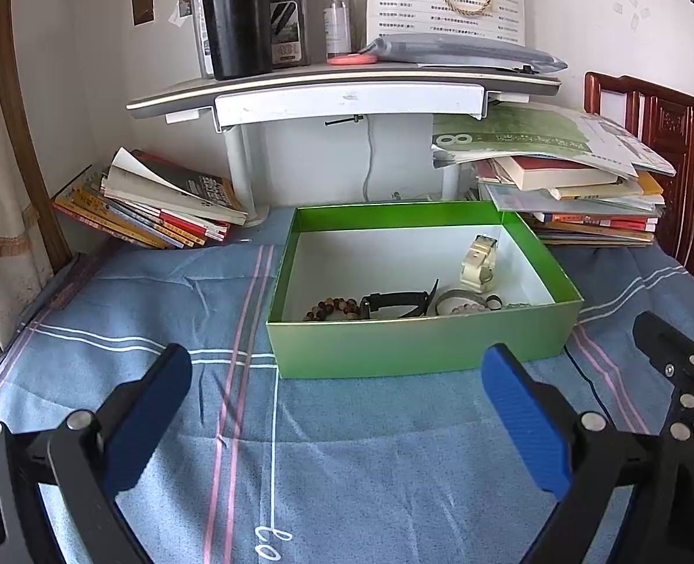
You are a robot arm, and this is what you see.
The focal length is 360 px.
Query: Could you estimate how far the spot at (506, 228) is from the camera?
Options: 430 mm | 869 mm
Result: 430 mm
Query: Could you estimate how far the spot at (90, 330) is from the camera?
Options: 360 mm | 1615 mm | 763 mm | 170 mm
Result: 360 mm
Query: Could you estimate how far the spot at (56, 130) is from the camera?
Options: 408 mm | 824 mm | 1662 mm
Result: 408 mm
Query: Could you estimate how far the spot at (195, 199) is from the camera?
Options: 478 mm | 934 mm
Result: 478 mm
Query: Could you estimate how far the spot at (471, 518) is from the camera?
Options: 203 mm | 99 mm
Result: 203 mm
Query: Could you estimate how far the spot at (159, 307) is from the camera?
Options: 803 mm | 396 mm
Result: 396 mm
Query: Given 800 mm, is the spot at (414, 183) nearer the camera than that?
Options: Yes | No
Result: Yes
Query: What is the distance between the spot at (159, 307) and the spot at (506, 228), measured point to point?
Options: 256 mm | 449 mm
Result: 449 mm
